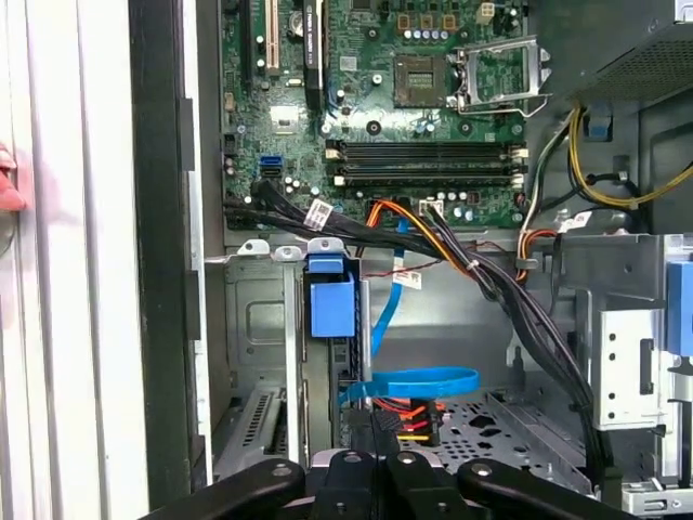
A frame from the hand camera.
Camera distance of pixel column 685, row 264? 20.5 cm
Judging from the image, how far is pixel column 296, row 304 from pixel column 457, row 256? 13.6 cm
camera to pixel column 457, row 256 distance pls 29.8 cm
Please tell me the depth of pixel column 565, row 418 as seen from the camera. 30.8 cm
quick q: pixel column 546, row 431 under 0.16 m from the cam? no
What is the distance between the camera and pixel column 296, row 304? 21.3 cm
